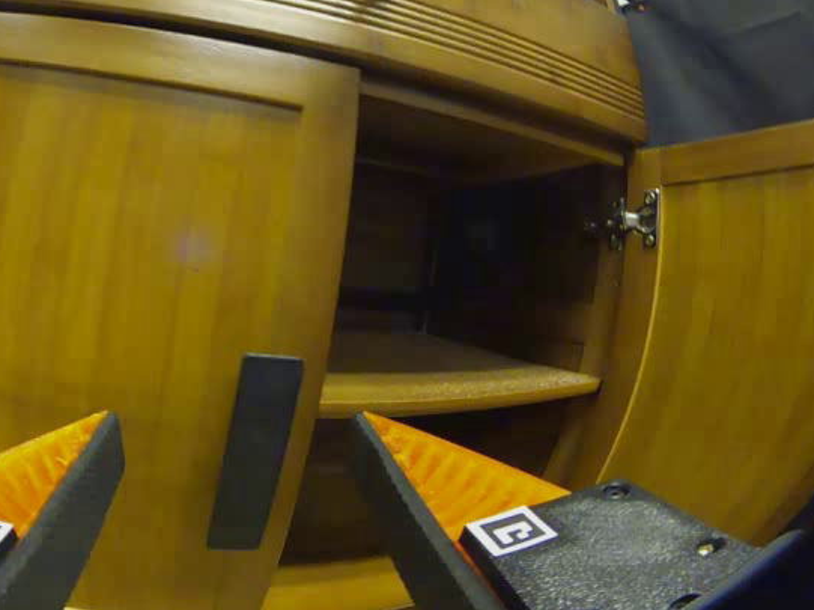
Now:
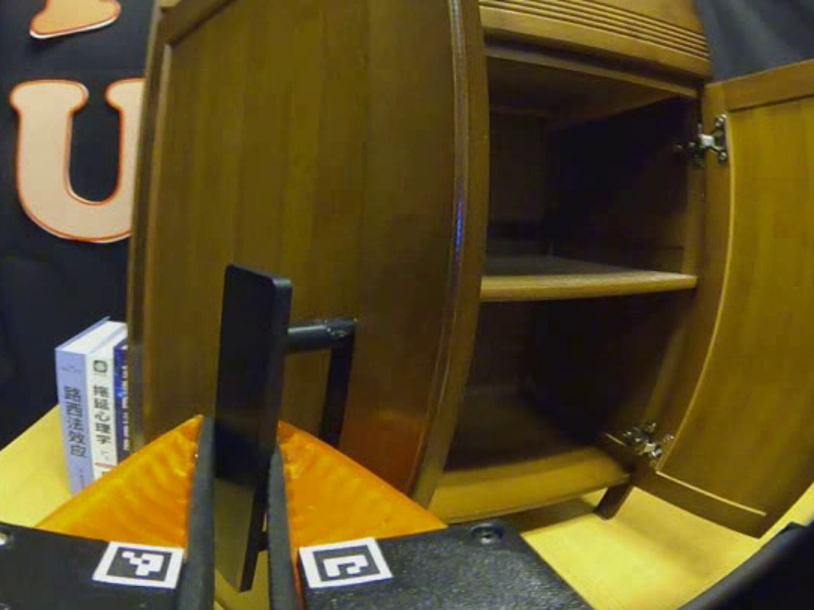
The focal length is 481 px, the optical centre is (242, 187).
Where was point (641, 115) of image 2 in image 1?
[551, 183]
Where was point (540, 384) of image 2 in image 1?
hidden
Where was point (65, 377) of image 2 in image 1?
out of view
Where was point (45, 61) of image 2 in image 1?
out of view
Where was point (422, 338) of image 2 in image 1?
moved
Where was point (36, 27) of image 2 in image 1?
out of view
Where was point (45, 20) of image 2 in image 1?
out of view
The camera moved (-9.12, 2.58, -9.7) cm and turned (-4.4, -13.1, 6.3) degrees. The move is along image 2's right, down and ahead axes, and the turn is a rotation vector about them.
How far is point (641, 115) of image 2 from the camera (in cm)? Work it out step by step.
Match in image 1: (551, 183)
Lens distortion: too large to triangulate
Depth by eye ≈ 43.3 cm
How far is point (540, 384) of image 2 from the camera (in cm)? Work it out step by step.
Match in image 1: hidden, so can't triangulate
Depth by eye ≈ 62.5 cm
